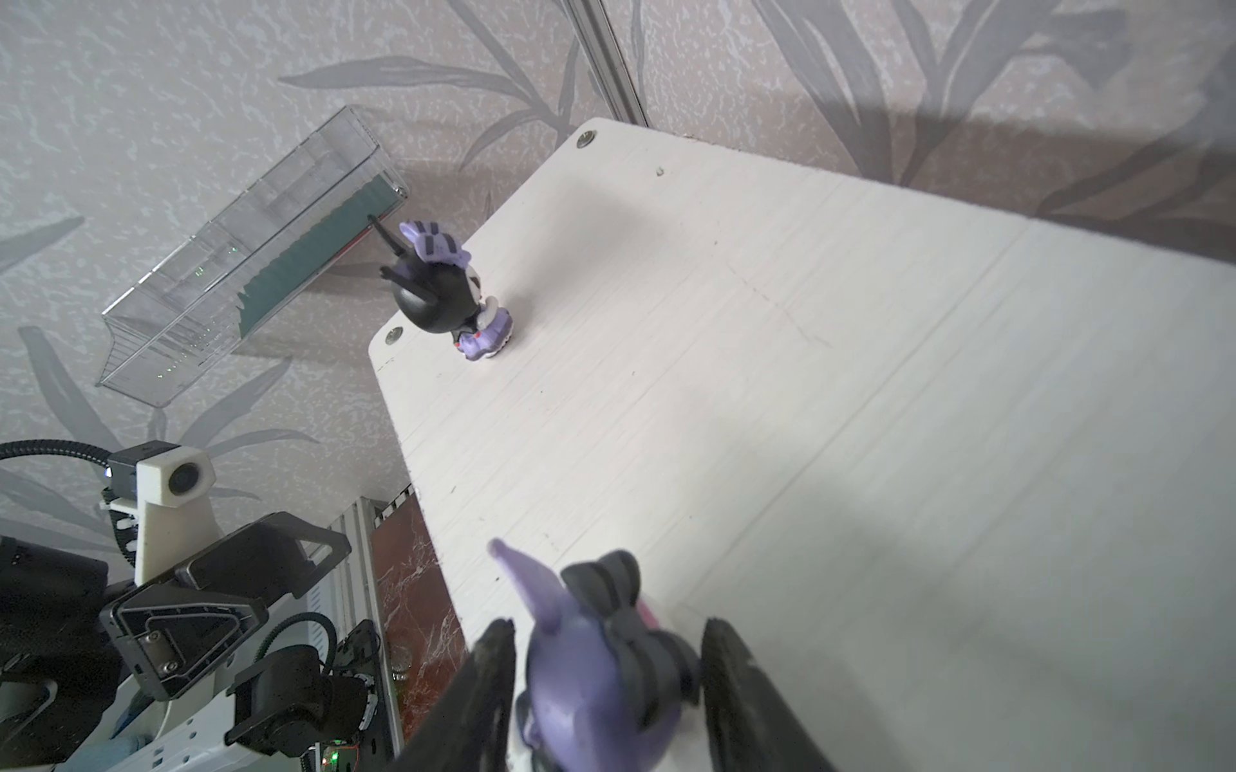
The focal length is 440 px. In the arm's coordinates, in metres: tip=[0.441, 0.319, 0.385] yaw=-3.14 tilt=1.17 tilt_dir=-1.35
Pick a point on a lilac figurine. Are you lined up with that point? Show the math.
Lilac figurine: pixel (611, 673)
Going straight down, the gripper lands at: (597, 637)
Gap right in the picture ≈ 0.008 m
Gap up in the picture ≈ -0.007 m
Picture right, in the arm's axes = (cos(yaw), sin(yaw)) = (cos(-3.14), sin(-3.14)) = (-1.000, -0.002)
Picture up, in the arm's axes = (-sin(yaw), cos(yaw)) = (0.002, -1.000)
Move = gap right × picture right + gap up × picture up = 0.008 × (-1.000, -0.002) + (-0.007) × (0.002, -1.000) = (-0.008, 0.007) m
Target = tip + move = (0.441, 0.319) + (-0.008, 0.007) = (0.433, 0.326) m
Distance to move = √((-0.008)² + 0.007²) = 0.011 m
Lined up (within 0.02 m)? 0.011 < 0.02, so yes
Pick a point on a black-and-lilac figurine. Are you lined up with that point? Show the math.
Black-and-lilac figurine: pixel (435, 280)
Going straight down, the gripper lands at: (597, 637)
Gap right in the picture ≈ -0.058 m
Gap up in the picture ≈ 0.116 m
Picture right, in the arm's axes = (cos(yaw), sin(yaw)) = (cos(-3.14), sin(-3.14)) = (-1.000, -0.002)
Picture up, in the arm's axes = (-sin(yaw), cos(yaw)) = (0.002, -1.000)
Move = gap right × picture right + gap up × picture up = -0.058 × (-1.000, -0.002) + 0.116 × (0.002, -1.000) = (0.058, -0.116) m
Target = tip + move = (0.441, 0.319) + (0.058, -0.116) = (0.499, 0.203) m
Distance to move = √(0.058² + (-0.116)²) = 0.130 m
Lined up (within 0.02 m)? 0.130 ≥ 0.02, so no
